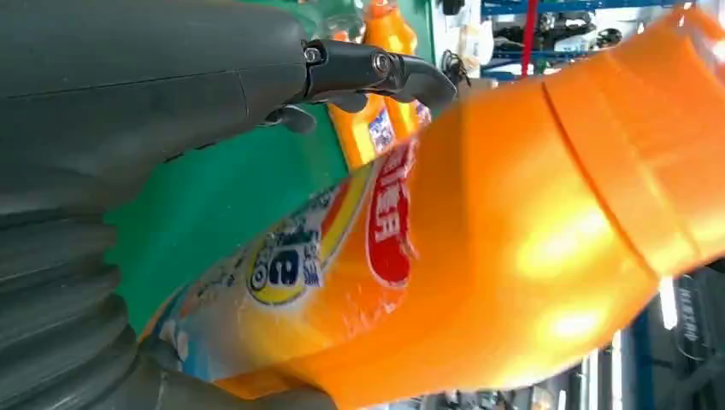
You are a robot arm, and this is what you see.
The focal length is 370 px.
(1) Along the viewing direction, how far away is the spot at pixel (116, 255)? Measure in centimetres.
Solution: The range from the camera to the spot at pixel (116, 255) is 25.7 cm.
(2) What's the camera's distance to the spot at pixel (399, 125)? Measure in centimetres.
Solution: The distance from the camera to the spot at pixel (399, 125) is 61.2 cm.
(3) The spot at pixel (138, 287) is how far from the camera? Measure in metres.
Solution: The spot at pixel (138, 287) sits 0.274 m from the camera.
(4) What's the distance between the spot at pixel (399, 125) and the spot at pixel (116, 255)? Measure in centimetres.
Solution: A string stretched from the spot at pixel (399, 125) to the spot at pixel (116, 255) would measure 45.6 cm.
